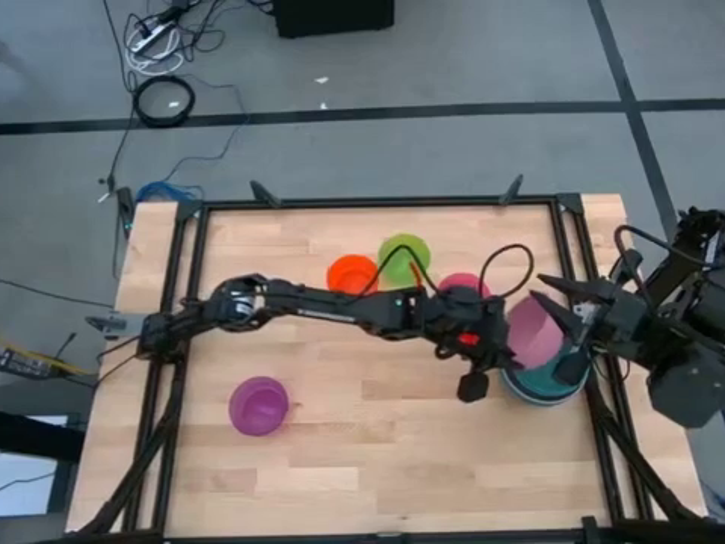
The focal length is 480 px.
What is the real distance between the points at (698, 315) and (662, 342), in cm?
4.8
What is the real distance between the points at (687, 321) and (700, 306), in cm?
2.3
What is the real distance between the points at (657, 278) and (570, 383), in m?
0.36
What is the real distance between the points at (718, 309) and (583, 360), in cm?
14.9
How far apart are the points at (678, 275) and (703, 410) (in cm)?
37.0
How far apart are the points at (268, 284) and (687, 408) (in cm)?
55.6
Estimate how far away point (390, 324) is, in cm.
74.7
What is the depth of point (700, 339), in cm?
51.8
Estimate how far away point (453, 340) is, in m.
0.78
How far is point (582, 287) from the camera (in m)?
0.59
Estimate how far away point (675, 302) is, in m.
0.56
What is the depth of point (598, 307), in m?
0.59
